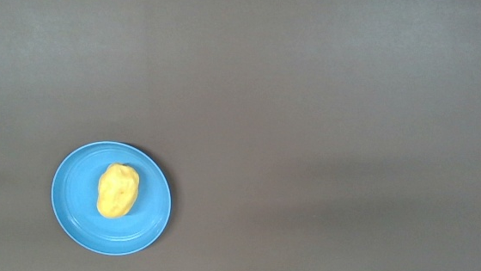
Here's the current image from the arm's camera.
(1) need width of the blue plate
[centimeters]
Solution: 19.9
(2) How far away from the viewer does the blue plate sit (centimeters)?
Solution: 57.8
